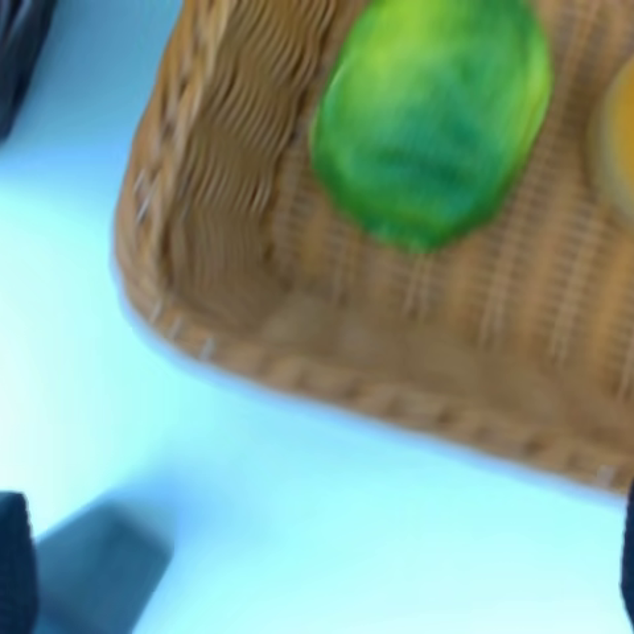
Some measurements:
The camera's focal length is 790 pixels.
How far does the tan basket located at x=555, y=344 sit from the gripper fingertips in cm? I'd put it at 17 centimetres.
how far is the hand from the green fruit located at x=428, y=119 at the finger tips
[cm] 13 centimetres.
